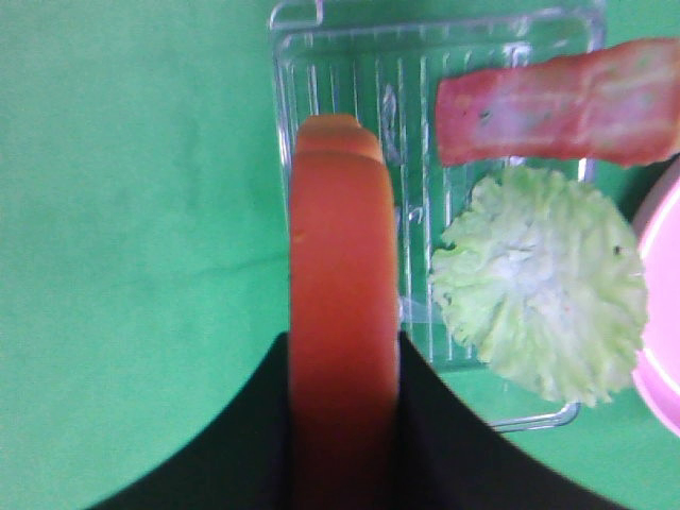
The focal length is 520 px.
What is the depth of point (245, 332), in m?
0.29
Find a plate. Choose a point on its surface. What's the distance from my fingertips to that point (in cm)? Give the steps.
Where the fingertips would meet: pixel (337, 369), depth ≈ 12.1 cm
Plate: pixel (657, 218), depth ≈ 25.6 cm
Ahead = object depth - fingertip depth = 25.6 - 12.1 = 13.5 cm
Right of the fingertips ≈ 15.4 cm
Down from the fingertips ≈ -3.8 cm
Total distance = √(ahead² + right² + down²) = √(13.5² + 15.4² + (-3.8)²) = 20.8 cm
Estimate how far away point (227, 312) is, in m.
0.28
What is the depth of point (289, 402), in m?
0.09
